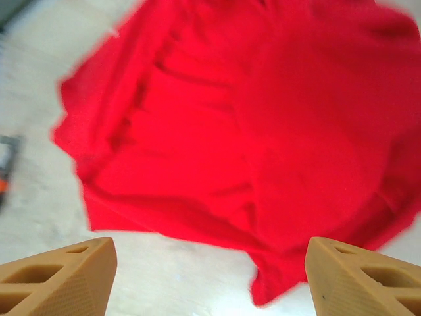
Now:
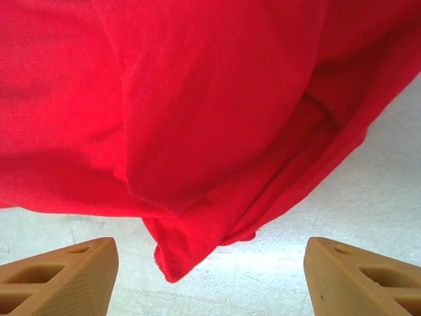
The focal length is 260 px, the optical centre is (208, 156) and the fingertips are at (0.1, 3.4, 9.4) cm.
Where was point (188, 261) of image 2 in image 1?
[279, 289]
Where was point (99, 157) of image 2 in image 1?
[216, 208]
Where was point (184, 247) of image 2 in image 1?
[278, 279]
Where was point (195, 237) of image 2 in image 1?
[288, 273]
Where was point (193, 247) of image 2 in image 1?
[284, 280]
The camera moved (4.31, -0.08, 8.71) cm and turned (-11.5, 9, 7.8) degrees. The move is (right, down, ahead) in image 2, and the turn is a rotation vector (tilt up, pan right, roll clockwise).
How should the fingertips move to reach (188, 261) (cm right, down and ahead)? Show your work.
In image 1: (279, 289)
Lens distortion: small
Without the rotation = (279, 289) rotated by (11.5, -9, -7.8) degrees = (245, 219)
Parallax in x = 245 - 188 = 57 px
Pixels from centre = 245 - 208 = 37 px
Depth = (focal length × move right - pixels from centre × move ahead) / parallax = (260 × 4.31 - 37 × 8.71) / 57 = (1120.6 - 322.27) / 57 = 798.33 / 57 = 14.0 cm
Right of the camera = (x - centre x) × depth / focal length = (188 - 208) × 14.0 / 260 = -1.1 cm
Down from the camera = (y - centre y) × depth / focal length = (261 - 156) × 14.0 / 260 = 5.7 cm
From the fingertips = (right, down, depth) - fingertips = (-1.1, 5.7, 14.0) - (0.1, 3.4, 9.4) = (-1.2, 2.3, 4.6) cm
If I closed now, would that point be between the fingertips? no
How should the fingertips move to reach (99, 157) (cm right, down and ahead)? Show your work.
In image 1: (216, 208)
Lens distortion: small
Without the rotation = (216, 208) rotated by (11.5, -9, -7.8) degrees = (179, 157)
Parallax in x = 179 - 99 = 80 px
Pixels from centre = 179 - 208 = -29 px
Depth = (focal length × move right - pixels from centre × move ahead) / parallax = (260 × 4.31 - (-29) × 8.71) / 80 = (1120.6 - (-252.59)) / 80 = 1373.19 / 80 = 17.2 cm
Right of the camera = (x - centre x) × depth / focal length = (99 - 208) × 17.2 / 260 = -7.2 cm
Down from the camera = (y - centre y) × depth / focal length = (157 - 156) × 17.2 / 260 = 0.1 cm
From the fingertips = (right, down, depth) - fingertips = (-7.2, 0.1, 17.2) - (0.1, 3.4, 9.4) = (-7.3, -3.3, 7.8) cm
If I closed now, would that point be between the fingertips? no
